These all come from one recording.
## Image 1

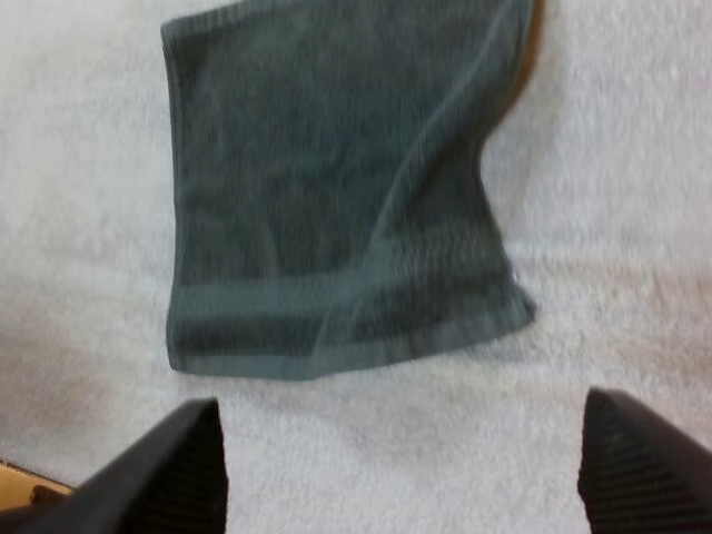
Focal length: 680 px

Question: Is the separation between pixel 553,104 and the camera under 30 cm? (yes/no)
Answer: No.

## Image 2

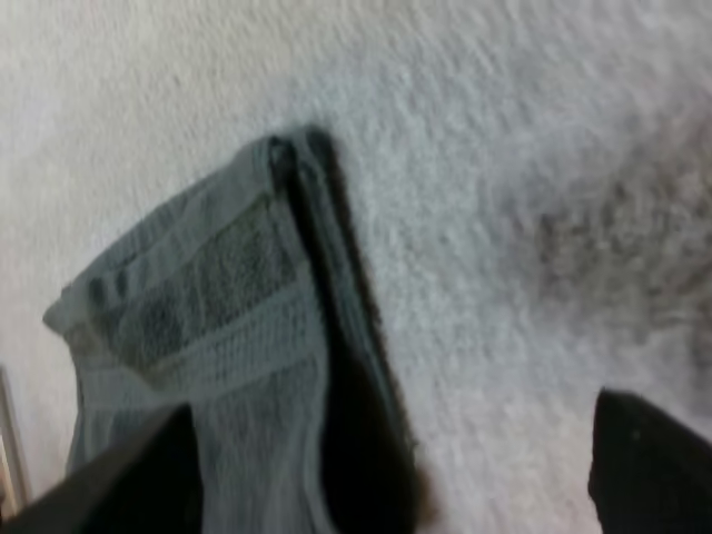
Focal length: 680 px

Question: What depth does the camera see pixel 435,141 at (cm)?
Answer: Roughly 17.7 cm.

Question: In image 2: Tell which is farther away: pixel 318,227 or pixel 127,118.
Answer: Pixel 127,118 lies farther out.

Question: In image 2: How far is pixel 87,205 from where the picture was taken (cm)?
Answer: About 38.5 cm.

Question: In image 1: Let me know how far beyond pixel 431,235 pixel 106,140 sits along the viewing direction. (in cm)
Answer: Roughly 17.9 cm.

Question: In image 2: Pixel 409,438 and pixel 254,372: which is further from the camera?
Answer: Pixel 254,372, it's more distant.

